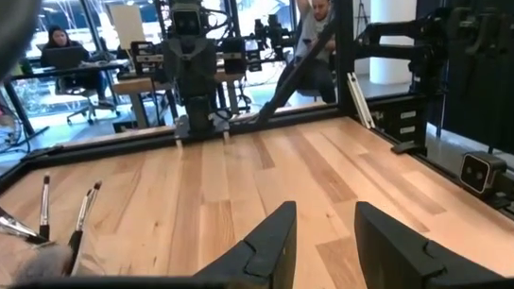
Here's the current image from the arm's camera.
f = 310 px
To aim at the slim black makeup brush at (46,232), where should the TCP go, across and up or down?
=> Roughly 10.5 inches to the left and 4.6 inches down.
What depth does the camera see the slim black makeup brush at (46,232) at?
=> That's 12.1 inches.
